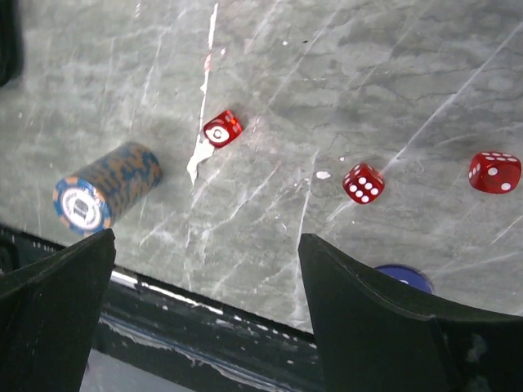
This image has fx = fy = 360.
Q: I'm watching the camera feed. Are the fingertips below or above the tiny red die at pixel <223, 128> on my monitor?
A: below
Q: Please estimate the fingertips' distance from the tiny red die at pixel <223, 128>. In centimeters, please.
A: 8.7
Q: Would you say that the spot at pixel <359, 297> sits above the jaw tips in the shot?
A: no
